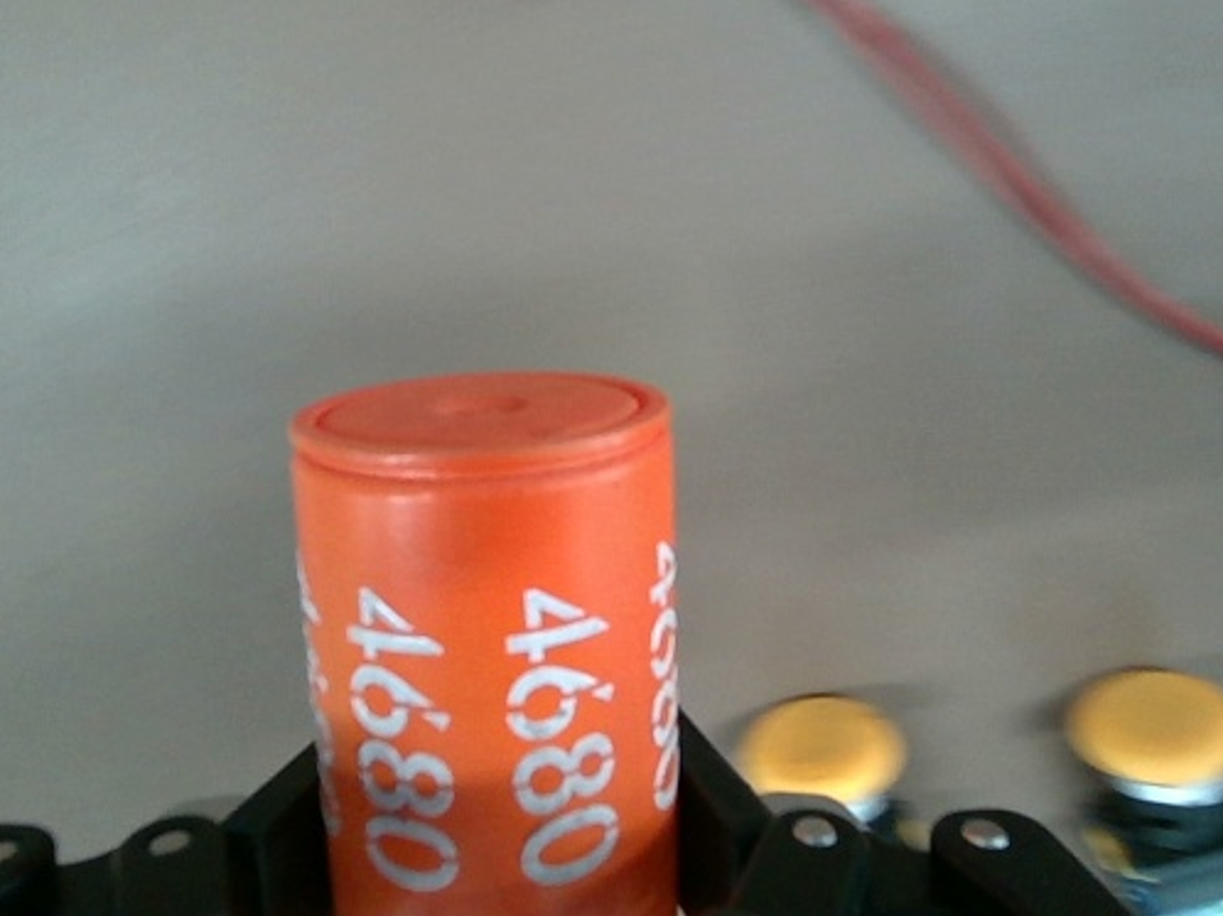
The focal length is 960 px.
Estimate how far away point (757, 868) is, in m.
0.102
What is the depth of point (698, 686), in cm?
27.2
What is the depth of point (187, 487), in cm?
26.4
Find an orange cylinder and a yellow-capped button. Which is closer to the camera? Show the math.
Orange cylinder: at (487, 516), depth ~ 9.3 cm
Yellow-capped button: at (1170, 730), depth ~ 24.2 cm
Compare the depths: 9.3 < 24.2
Answer: orange cylinder
